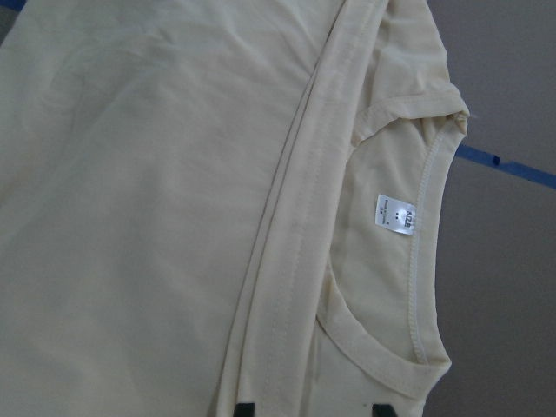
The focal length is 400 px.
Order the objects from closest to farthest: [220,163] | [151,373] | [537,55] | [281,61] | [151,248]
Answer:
[151,373] → [151,248] → [220,163] → [281,61] → [537,55]

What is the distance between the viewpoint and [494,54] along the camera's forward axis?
302 millimetres

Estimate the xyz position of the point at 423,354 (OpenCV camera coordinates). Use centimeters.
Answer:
(8.0, 8.2, 22.2)

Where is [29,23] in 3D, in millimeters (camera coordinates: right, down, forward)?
(-169, -124, 270)

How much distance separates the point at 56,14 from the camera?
27.3 centimetres

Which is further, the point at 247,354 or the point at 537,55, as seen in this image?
the point at 537,55

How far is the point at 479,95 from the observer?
0.944 ft

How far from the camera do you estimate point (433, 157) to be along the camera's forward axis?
260mm

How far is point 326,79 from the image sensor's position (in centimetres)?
26.5

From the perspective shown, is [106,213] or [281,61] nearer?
[106,213]

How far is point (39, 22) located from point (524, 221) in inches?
13.70

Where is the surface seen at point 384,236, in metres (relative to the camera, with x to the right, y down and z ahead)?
(0.063, 0.018, 0.240)

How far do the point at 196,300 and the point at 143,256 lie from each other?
0.038m

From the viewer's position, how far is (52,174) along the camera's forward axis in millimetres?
231

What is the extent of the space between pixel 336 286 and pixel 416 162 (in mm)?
97

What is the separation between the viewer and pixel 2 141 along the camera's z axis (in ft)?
0.777

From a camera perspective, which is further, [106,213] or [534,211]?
[534,211]

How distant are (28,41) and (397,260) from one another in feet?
0.909

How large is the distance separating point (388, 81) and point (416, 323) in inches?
6.26

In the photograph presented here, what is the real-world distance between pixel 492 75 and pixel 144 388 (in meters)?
0.307

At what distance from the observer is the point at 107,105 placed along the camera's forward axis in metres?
0.249

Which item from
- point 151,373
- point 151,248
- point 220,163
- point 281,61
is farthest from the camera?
point 281,61

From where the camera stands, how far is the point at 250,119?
253 mm
